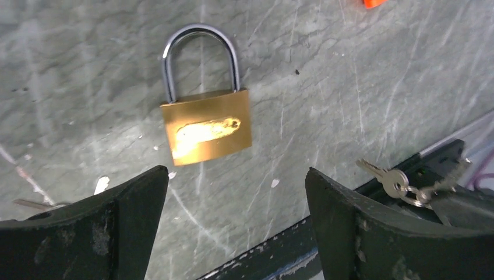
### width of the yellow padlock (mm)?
~56 mm

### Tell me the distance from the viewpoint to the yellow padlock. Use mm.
~188 mm

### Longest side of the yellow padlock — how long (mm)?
~98 mm

